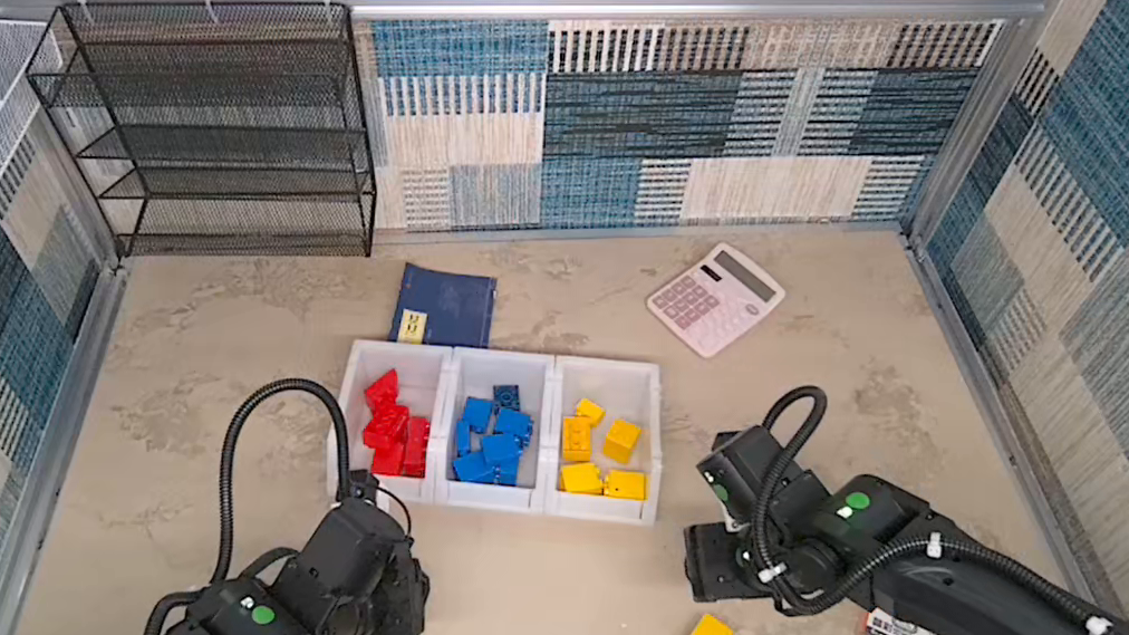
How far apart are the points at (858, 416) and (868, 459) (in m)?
0.061
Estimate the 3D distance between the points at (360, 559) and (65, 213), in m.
0.783
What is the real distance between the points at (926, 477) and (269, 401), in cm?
75.4
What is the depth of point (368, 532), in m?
0.630
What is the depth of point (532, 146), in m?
1.158
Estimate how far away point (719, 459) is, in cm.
67.0
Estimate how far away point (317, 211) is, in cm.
123.1
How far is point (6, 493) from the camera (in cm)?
100.2
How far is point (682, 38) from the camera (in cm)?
103.7
